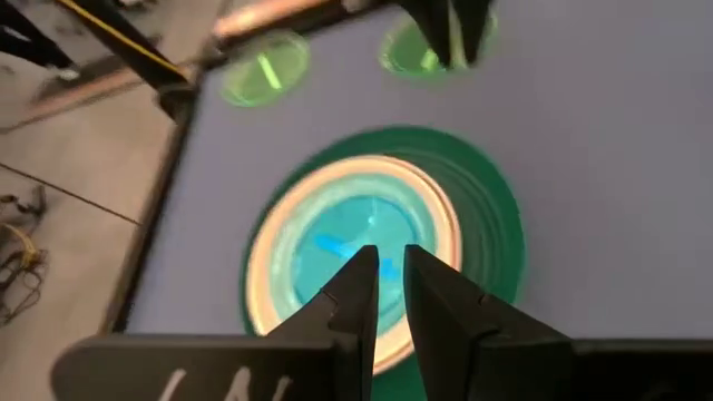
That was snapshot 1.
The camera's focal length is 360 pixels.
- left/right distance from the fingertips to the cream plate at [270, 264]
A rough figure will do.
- left 0.09 m
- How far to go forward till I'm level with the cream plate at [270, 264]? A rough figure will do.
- around 0.20 m
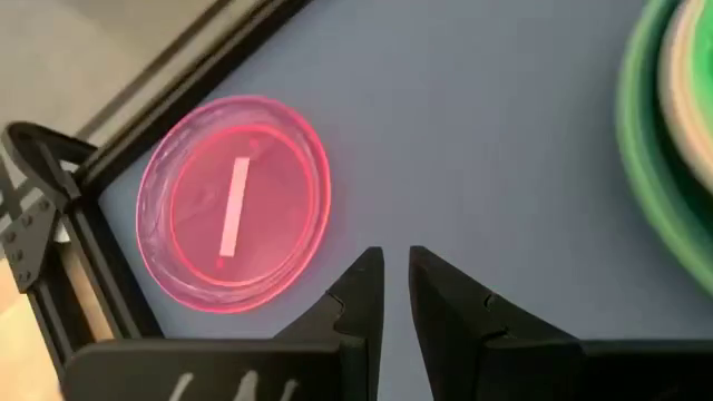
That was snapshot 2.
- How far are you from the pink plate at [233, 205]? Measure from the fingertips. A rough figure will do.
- around 0.19 m
